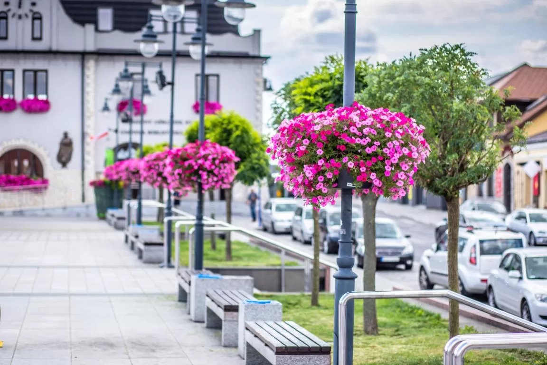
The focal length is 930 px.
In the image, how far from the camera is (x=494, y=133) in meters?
12.0

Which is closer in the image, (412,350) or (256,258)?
(412,350)

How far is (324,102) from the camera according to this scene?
14328mm

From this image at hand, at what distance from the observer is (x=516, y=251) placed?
16453mm

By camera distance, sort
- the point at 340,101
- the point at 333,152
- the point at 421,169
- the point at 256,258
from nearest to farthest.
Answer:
1. the point at 333,152
2. the point at 421,169
3. the point at 340,101
4. the point at 256,258

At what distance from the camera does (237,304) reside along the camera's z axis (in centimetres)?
1136

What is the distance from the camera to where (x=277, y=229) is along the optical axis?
41.3m

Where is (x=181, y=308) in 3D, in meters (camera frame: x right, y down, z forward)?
(-1.48, 2.02, 14.94)

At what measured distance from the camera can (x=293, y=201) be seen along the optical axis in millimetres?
43844

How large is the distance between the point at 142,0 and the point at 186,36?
18.6ft

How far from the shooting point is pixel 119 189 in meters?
47.6

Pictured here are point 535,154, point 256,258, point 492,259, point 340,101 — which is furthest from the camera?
point 535,154

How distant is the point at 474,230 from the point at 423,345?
10.6m

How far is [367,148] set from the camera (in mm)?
8109

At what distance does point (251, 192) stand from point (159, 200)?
9.87 meters

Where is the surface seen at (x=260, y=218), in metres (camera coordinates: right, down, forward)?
(-0.65, 1.86, 47.75)

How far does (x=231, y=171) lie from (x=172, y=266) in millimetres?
5323

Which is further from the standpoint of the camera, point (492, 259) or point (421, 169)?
point (492, 259)

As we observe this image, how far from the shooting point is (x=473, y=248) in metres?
19.6

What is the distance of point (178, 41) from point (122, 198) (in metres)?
12.9

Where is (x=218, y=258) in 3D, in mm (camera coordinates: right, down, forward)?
(-1541, 2110, 25922)

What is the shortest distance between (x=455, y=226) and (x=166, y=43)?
4704cm

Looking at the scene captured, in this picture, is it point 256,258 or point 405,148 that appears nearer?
point 405,148
